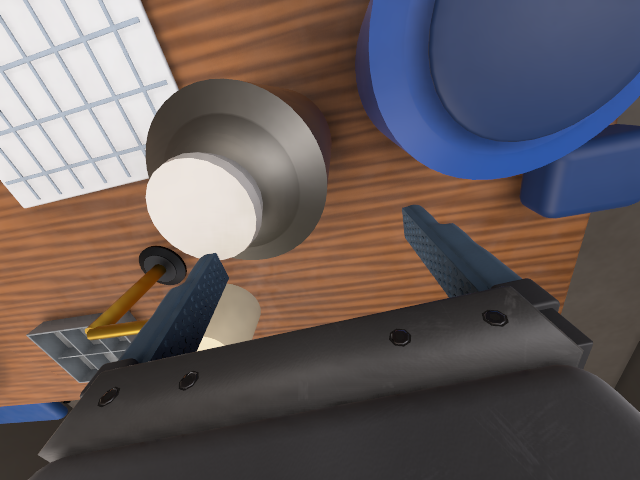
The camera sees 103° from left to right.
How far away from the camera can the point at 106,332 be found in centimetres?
37.8

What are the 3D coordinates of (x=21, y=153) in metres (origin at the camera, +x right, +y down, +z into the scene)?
(-0.516, -0.149, 0.440)

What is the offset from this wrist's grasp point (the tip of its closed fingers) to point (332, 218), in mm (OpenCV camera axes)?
(29, -43, 324)

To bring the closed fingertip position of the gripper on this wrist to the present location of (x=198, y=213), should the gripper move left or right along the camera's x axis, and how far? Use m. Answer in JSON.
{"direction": "left", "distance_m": 0.079}

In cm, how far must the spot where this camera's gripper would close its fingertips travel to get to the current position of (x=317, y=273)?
39.4

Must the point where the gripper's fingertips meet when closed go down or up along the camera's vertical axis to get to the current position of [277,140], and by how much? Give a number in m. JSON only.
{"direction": "up", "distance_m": 0.079}

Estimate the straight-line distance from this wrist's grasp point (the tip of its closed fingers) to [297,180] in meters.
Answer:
0.077

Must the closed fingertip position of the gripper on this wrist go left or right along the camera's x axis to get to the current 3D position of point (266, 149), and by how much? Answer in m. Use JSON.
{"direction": "left", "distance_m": 0.035}

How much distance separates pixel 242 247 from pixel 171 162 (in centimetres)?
7.1

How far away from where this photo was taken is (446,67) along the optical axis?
18.5cm

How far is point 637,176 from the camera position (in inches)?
13.19

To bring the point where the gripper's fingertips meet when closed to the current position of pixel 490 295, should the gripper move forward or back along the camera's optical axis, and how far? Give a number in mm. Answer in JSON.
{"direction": "back", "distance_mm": 92}

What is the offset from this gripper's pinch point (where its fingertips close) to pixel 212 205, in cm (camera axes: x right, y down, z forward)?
(-6.8, -2.6, 2.1)

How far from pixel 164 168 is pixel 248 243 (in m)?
0.072

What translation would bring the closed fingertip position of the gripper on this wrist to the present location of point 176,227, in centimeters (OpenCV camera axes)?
(-9.8, -1.2, 3.1)

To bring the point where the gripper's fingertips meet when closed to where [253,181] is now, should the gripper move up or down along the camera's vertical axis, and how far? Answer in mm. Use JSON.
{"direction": "up", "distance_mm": 45}

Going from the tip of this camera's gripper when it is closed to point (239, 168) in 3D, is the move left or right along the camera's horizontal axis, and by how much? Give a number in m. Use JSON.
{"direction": "left", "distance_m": 0.050}

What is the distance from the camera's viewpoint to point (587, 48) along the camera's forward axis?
17.5 centimetres

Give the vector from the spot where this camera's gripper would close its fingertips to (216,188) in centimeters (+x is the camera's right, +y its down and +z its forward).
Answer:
(-6.3, -3.7, 1.5)

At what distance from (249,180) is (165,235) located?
0.250 feet
